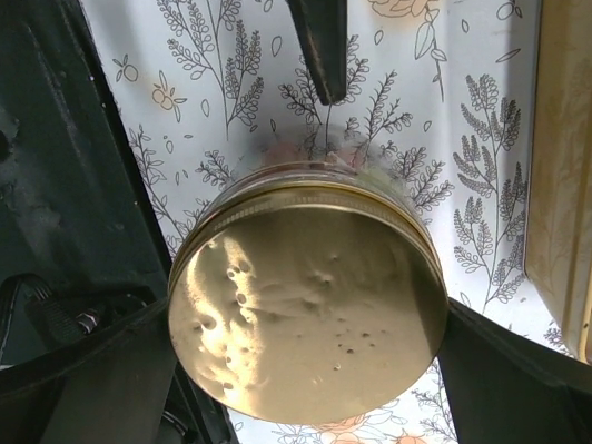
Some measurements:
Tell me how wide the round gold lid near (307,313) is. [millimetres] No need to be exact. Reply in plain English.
About 77 millimetres across.
